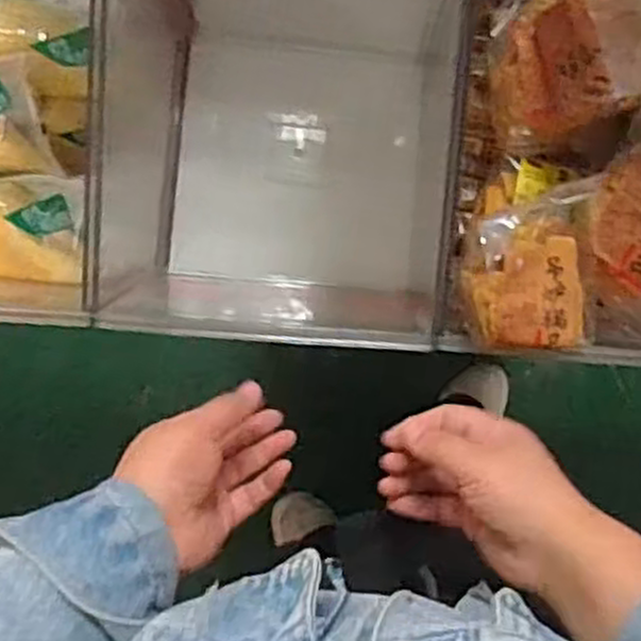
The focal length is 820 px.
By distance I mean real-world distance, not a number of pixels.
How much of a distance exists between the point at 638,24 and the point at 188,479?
1.208 feet

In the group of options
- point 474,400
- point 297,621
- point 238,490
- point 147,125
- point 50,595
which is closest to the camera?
point 297,621

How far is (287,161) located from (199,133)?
85 millimetres

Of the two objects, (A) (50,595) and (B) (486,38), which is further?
(B) (486,38)

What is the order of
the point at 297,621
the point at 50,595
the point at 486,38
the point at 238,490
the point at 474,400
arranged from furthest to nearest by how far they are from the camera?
the point at 474,400, the point at 486,38, the point at 238,490, the point at 50,595, the point at 297,621

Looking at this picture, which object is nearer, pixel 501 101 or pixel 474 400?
pixel 501 101

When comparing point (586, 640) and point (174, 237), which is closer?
point (586, 640)

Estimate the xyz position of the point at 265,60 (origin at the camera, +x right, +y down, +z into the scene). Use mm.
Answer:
(-52, -251, 794)

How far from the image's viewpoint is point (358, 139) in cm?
80.1

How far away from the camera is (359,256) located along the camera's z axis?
0.804 meters

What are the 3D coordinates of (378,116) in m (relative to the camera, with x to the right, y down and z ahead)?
(0.058, -0.201, 0.799)

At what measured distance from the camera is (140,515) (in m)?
0.440

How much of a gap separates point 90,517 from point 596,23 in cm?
39.0

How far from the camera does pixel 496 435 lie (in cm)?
49.3

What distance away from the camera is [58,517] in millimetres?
438

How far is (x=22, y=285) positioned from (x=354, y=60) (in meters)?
0.367

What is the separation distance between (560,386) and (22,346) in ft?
3.257

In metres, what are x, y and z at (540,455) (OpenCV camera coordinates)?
(0.129, 0.079, 0.473)

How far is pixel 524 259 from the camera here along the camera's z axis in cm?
53.7

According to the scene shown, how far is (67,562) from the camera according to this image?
0.416m

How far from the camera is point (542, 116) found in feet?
1.839

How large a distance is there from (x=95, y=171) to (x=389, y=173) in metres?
0.321

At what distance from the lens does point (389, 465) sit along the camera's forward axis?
0.508 m
